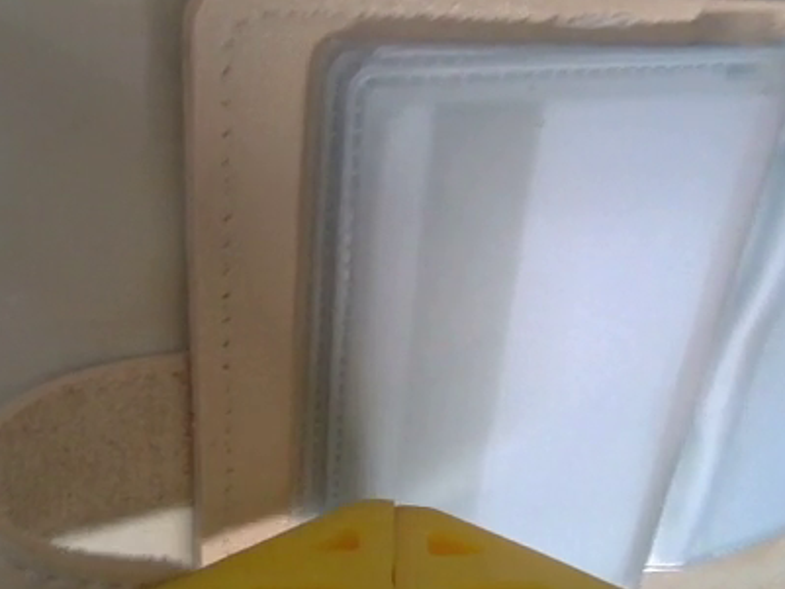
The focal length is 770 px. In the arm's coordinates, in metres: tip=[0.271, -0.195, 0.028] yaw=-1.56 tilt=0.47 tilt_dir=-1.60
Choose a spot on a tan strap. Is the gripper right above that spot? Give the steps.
Tan strap: pixel (71, 462)
Spot straight below the gripper: (367, 501)
Offset right in the picture ~ -0.034 m
Offset up in the picture ~ 0.015 m
Picture right, in the arm's axes = (cos(yaw), sin(yaw)) = (cos(-1.56), sin(-1.56)) = (0.011, -1.000)
Picture up, in the arm's axes = (-sin(yaw), cos(yaw)) = (1.000, 0.011)
Move = offset right * picture right + offset up * picture up = -0.034 * (0.011, -1.000) + 0.015 * (1.000, 0.011) = (0.015, 0.034) m
Target = tip + move = (0.271, -0.195) + (0.015, 0.034) = (0.286, -0.161) m
Distance to move = sqrt(0.015**2 + 0.034**2) = 0.037 m
Lined up (within 0.02 m)? 0.037 >= 0.02, so no
